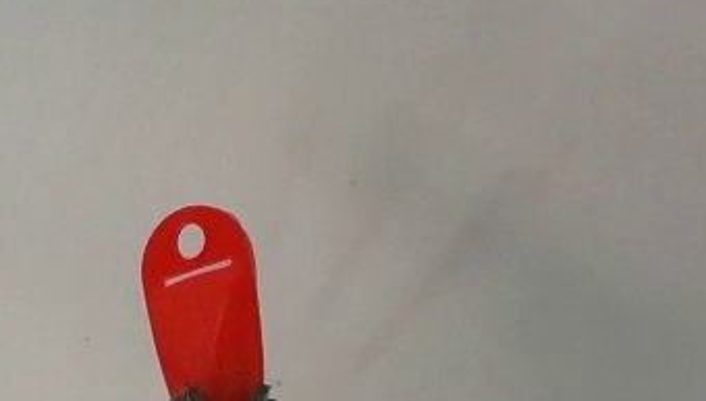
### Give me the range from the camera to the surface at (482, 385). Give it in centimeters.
24.0 cm

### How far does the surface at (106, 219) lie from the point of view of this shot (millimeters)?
267 mm

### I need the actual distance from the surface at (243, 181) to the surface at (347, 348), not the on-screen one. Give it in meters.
0.059 m

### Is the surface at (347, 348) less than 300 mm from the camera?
yes

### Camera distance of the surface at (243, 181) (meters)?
0.266 m

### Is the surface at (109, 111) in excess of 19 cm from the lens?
yes

